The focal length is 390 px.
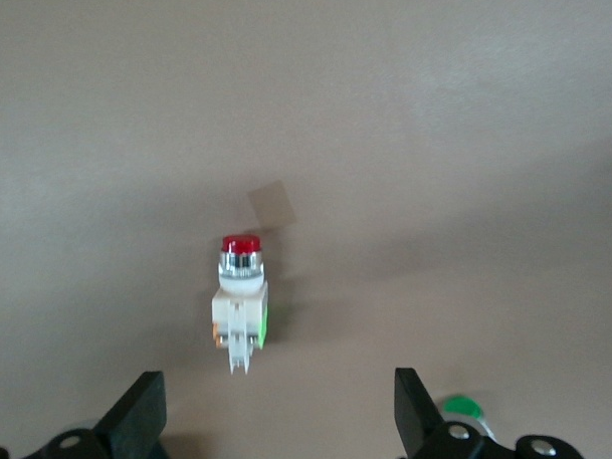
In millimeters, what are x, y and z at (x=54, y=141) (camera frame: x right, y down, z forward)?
(-161, -57, 247)

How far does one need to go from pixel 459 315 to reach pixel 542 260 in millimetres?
67

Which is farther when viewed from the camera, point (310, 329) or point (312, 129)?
point (310, 329)

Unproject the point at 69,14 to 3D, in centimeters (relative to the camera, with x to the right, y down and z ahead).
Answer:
(-14.2, -12.9, 23.3)

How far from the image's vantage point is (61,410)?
287 millimetres

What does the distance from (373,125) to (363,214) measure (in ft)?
0.189

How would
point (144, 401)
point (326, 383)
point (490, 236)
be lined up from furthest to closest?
point (326, 383), point (490, 236), point (144, 401)

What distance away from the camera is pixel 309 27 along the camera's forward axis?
23.5cm

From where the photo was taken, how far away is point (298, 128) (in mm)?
247

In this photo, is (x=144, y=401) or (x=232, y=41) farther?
(x=232, y=41)

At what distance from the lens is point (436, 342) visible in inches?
10.93

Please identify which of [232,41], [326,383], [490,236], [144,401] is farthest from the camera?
[326,383]

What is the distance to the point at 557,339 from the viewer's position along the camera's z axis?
0.278 m

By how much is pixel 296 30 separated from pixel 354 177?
0.314 feet

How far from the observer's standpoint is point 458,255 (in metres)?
0.265

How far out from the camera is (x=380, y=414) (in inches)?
11.39

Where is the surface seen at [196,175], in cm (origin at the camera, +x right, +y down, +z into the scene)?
(-7.1, -3.5, 25.2)

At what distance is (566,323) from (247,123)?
262 millimetres

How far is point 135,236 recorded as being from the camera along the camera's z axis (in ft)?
0.855

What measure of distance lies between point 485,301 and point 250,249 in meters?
0.168

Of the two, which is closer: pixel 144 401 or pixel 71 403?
pixel 144 401

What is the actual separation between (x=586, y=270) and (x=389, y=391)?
0.532 feet

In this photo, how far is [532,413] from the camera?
29.0cm
